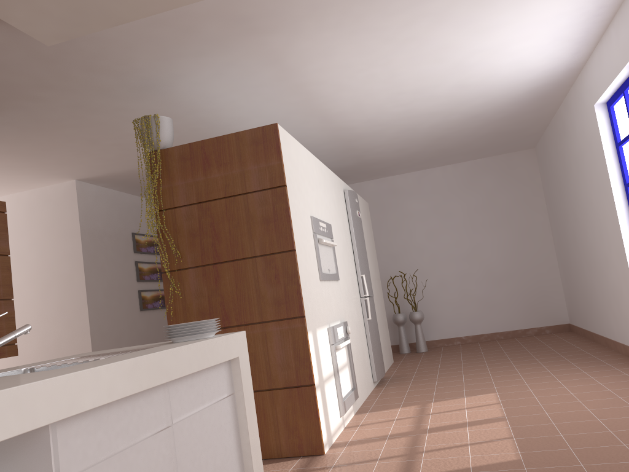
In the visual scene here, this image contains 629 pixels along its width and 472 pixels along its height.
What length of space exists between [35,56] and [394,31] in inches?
85.2

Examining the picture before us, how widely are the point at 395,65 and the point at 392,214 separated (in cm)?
402

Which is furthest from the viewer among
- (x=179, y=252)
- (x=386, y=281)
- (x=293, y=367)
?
(x=386, y=281)

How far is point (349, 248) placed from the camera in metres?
5.06

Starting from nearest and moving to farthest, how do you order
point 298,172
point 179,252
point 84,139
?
point 179,252 → point 298,172 → point 84,139

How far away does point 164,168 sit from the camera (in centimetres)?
354

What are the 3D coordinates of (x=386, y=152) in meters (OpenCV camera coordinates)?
(0.86, -1.00, 6.50)

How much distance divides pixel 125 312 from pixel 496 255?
486 centimetres

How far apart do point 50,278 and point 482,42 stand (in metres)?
4.74

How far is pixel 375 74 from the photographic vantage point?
4110mm

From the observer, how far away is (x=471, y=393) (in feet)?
13.9

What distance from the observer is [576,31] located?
3874 millimetres

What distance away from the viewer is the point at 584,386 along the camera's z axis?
389 cm

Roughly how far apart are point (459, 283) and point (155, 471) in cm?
644

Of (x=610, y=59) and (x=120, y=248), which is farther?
(x=120, y=248)

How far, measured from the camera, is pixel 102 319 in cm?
578

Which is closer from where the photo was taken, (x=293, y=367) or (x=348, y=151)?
(x=293, y=367)

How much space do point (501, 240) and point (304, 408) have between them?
16.8 feet

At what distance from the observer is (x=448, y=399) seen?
13.6 feet

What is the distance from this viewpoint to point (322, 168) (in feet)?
14.7

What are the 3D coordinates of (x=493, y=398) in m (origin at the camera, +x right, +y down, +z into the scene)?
(1.30, 1.18, 3.94)

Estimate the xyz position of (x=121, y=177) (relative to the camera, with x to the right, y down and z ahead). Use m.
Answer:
(-2.10, -0.63, 5.92)

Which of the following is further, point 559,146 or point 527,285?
point 527,285
